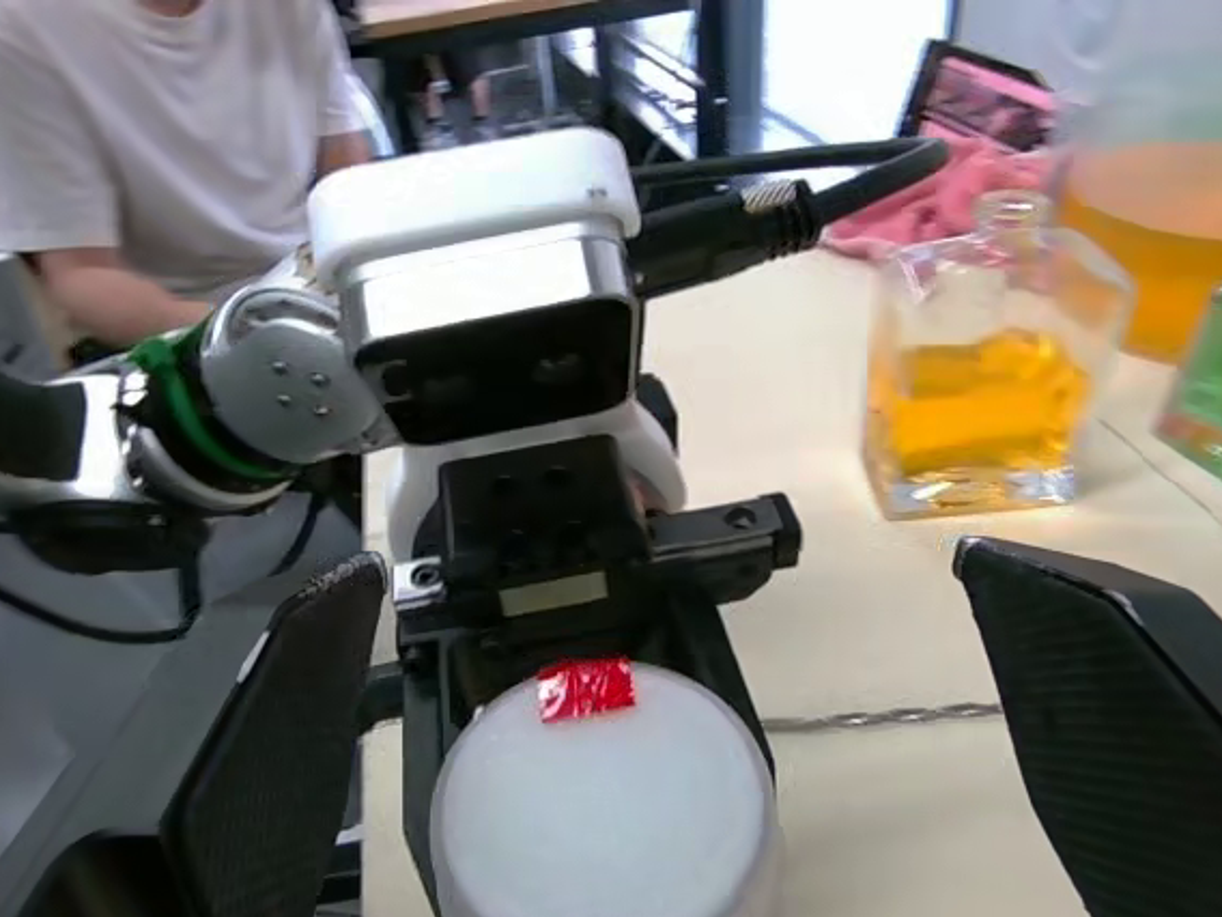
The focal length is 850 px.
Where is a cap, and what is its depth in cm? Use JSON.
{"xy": [605, 827], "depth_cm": 9.3}
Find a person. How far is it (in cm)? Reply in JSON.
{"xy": [162, 128], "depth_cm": 89.7}
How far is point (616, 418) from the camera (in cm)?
15.6
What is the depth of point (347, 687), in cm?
8.9
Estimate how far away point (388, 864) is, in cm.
28.4
